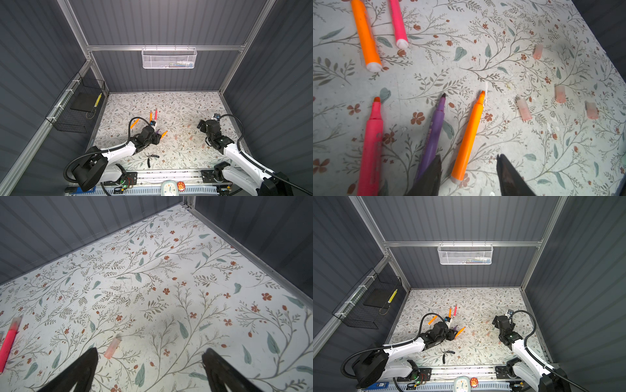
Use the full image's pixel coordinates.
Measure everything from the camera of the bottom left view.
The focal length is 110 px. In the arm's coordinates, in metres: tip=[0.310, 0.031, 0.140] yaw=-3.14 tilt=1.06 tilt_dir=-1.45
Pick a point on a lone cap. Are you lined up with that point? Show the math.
Lone cap: pixel (112, 348)
Spot straight below the gripper: (164, 361)
Offset right in the picture ≈ -0.101 m
Offset up in the picture ≈ 0.021 m
Picture right, in the arm's axes = (cos(yaw), sin(yaw)) = (cos(-3.14), sin(-3.14)) = (-1.000, -0.002)
Picture up, in the arm's axes = (-sin(yaw), cos(yaw)) = (0.002, -1.000)
Move = offset right × picture right + offset up × picture up = -0.101 × (-1.000, -0.002) + 0.021 × (0.002, -1.000) = (0.101, -0.021) m
Target = tip + move = (0.310, 0.031) + (0.101, -0.021) = (0.411, 0.010) m
Length of the move = √(0.101² + (-0.021)²) = 0.103 m
Lined up (within 0.02 m)? 0.103 ≥ 0.02, so no
